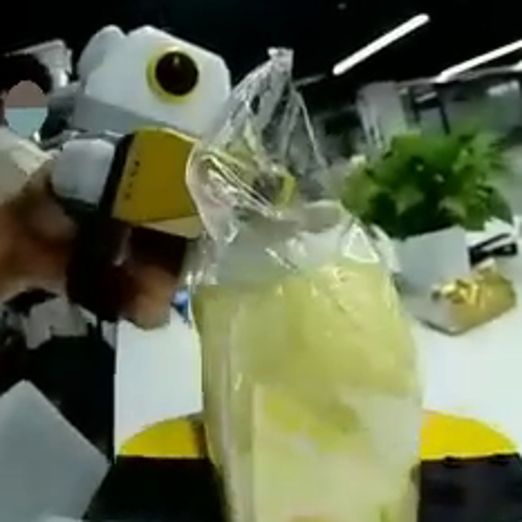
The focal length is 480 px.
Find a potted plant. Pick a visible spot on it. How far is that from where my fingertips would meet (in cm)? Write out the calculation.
Where the fingertips would meet: pixel (357, 399), depth: about 12.8 cm
Potted plant: pixel (426, 191), depth: about 85.1 cm
Ahead = object depth - fingertip depth = 85.1 - 12.8 = 72.3 cm
Right of the fingertips: about 18.7 cm
Down from the fingertips: about -8.1 cm
Straight-line distance = sqrt(ahead^2 + right^2 + down^2) = sqrt(72.3^2 + 18.7^2 + (-8.1)^2) = 75.1 cm
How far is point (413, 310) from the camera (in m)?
0.859
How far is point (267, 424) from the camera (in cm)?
6.8
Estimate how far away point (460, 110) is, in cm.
513.4
